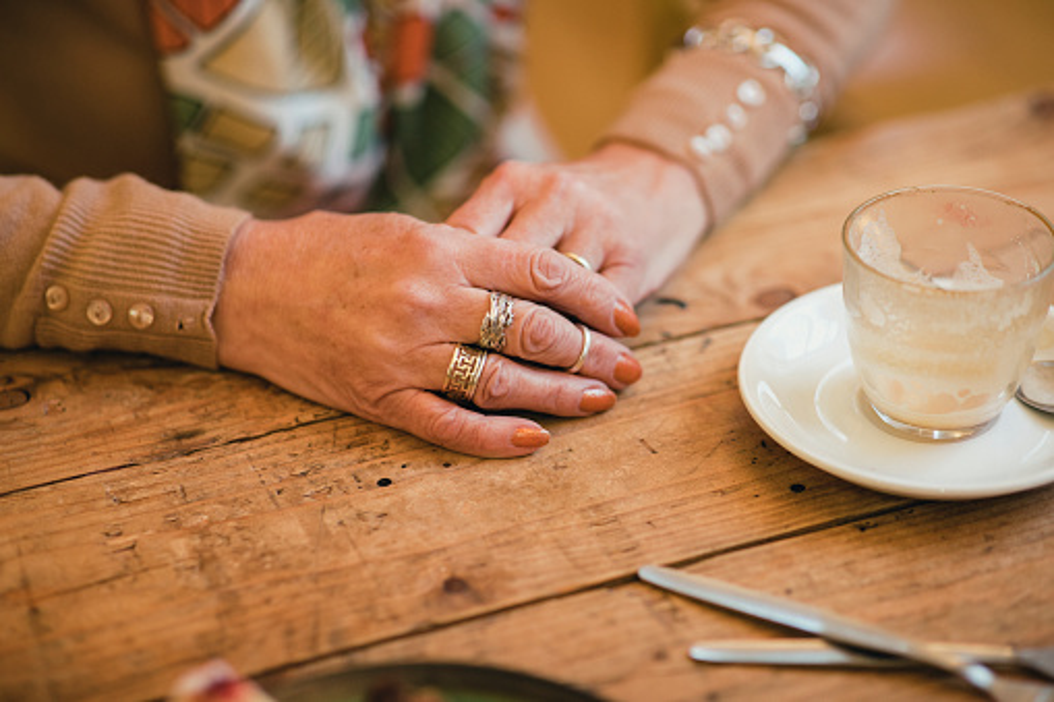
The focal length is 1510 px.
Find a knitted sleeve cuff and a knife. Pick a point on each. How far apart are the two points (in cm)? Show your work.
Knitted sleeve cuff: pixel (133, 272), depth ≈ 66.0 cm
Knife: pixel (829, 655), depth ≈ 51.9 cm
Offset across the image ≈ 31.0 cm
Depth offset = 66.0 - 51.9 = 14.1 cm
Straight-line distance = sqrt(offset across the image^2 + depth offset^2) = sqrt(31.0^2 + 14.1^2) = 34.1 cm
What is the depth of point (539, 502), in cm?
58.9
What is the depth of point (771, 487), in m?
0.591
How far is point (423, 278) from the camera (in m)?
0.633
